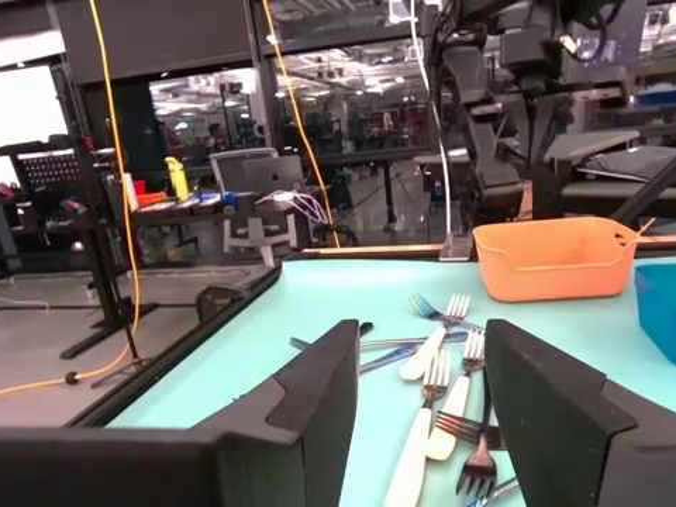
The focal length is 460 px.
[request] wrist cam says up or down from the gripper axis for the dark fork near 479,469?
[reply] Down.
[request] If we only count the gripper's forward direction, how far is the dark fork near 479,469 from the fingertips?
[reply] About 15.7 cm.
[request] Give the lateral move that would center the gripper on the dark fork near 479,469.
[reply] Right: 6.1 cm.
